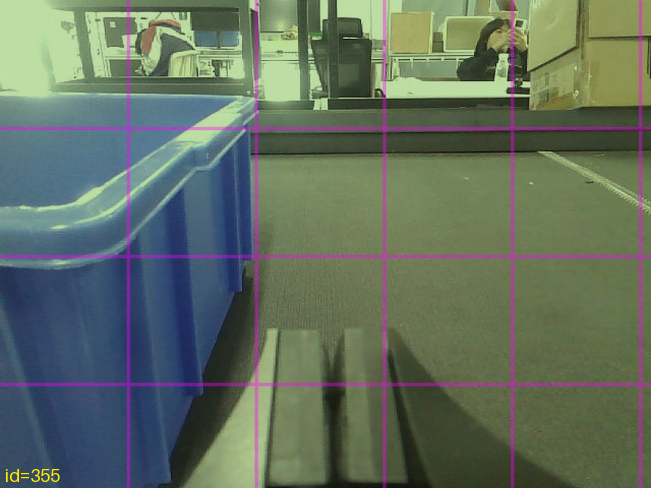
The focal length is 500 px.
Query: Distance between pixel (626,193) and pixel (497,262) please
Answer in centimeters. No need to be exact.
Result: 35 cm.
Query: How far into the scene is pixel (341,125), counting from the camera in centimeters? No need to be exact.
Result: 97 cm.
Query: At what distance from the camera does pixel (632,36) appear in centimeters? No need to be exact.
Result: 92 cm.
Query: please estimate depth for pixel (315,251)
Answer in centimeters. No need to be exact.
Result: 56 cm.
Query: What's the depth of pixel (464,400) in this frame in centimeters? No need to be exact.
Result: 32 cm.
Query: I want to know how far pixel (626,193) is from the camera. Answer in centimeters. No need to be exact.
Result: 74 cm.
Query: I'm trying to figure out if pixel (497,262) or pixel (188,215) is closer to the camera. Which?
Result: Pixel (188,215).
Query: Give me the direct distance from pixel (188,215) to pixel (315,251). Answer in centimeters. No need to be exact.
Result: 29 cm.
